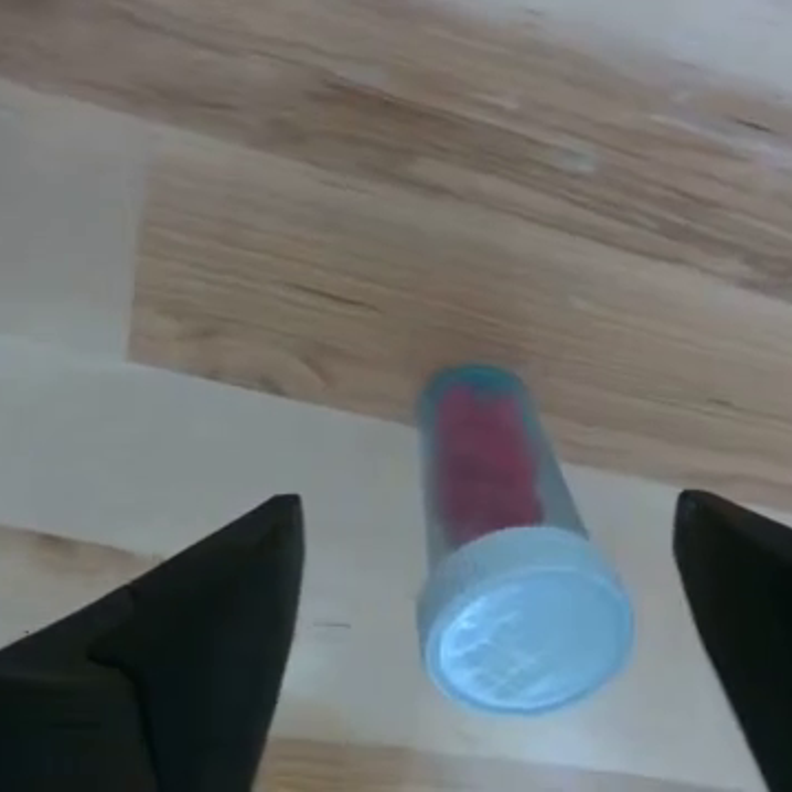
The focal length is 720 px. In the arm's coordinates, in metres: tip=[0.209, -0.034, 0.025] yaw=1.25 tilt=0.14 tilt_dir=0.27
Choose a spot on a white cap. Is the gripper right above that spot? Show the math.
White cap: pixel (510, 576)
Going straight down, the gripper lands at: (490, 526)
Offset right in the image ≈ -0.002 m
Offset up in the image ≈ 0.012 m (as if seen from straight overhead; perspective puts the point's pixel below the landing spot)
Image right, in the arm's axes = (cos(yaw), sin(yaw)) = (cos(1.25), sin(1.25)) = (0.315, 0.949)
Image up, in the arm's axes = (-sin(yaw), cos(yaw)) = (-0.949, 0.315)
Move = offset right × image right + offset up × image up = -0.002 × (0.315, 0.949) + 0.012 × (-0.949, 0.315) = (-0.012, 0.002) m
Target = tip + move = (0.209, -0.034) + (-0.012, 0.002) = (0.197, -0.032) m
Distance to move = √((-0.012)² + 0.002²) = 0.012 m
Lined up (within 0.02 m)? 0.012 < 0.02, so yes
